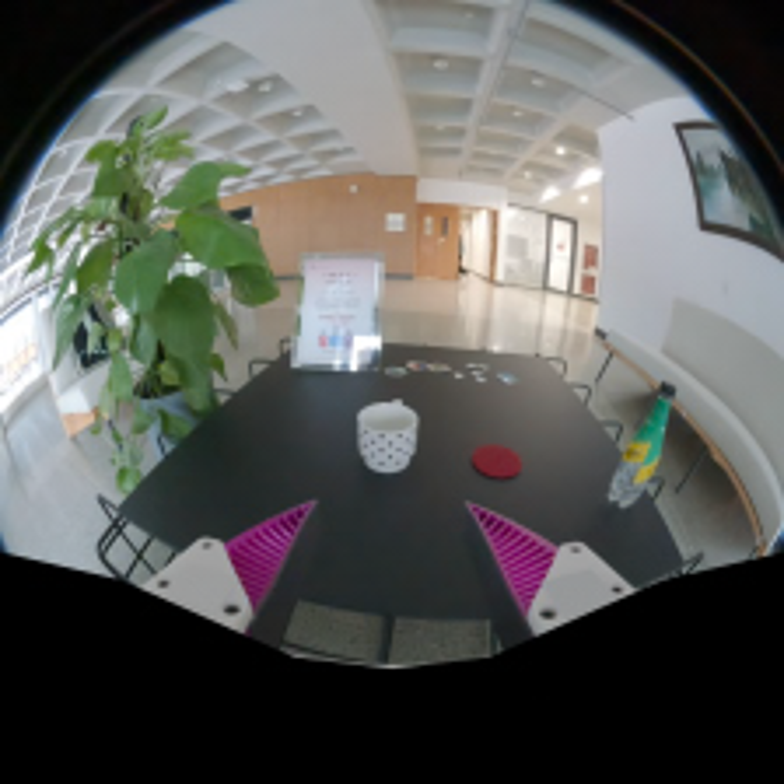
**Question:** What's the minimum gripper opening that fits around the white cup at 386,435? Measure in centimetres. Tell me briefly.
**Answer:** Width-wise, the white cup at 386,435 comes in at 8.7cm.

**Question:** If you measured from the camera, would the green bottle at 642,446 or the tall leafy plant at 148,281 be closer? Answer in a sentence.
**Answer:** When the green bottle at 642,446 and the tall leafy plant at 148,281 are compared by distance to the camera, the closer is the green bottle.

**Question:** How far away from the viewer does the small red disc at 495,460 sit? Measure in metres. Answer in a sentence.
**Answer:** The camera sees the small red disc at 495,460 at a depth of 0.489m.

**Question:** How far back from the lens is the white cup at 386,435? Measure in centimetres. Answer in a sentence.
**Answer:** Looking through the camera, the white cup at 386,435 is about 42.7cm away.

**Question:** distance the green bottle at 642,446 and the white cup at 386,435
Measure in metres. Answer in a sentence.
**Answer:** The estimated distance from the white cup at 386,435 to the green bottle at 642,446 is 0.384m.

